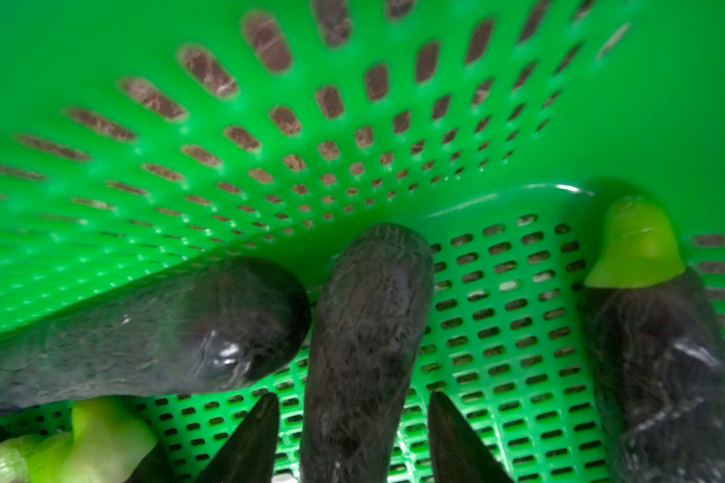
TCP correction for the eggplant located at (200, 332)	left by 4 cm, up by 3 cm
